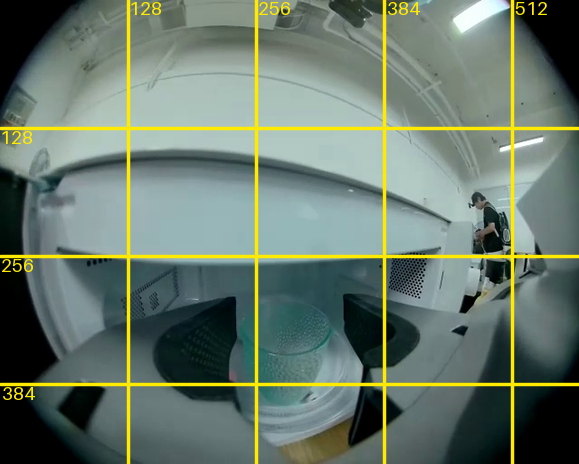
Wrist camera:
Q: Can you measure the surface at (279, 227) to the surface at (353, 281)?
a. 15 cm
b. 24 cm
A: b
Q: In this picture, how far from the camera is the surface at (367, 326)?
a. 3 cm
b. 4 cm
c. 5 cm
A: c
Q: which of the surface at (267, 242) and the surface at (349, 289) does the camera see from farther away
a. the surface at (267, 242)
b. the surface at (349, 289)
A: b
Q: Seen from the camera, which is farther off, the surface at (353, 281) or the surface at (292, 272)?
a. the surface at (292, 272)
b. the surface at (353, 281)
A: a
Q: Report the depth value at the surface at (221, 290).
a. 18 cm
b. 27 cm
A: b
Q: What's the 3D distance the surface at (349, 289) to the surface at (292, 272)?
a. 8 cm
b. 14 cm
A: b
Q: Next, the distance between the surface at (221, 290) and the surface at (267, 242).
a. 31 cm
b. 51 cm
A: a
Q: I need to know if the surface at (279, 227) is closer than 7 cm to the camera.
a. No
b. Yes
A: b
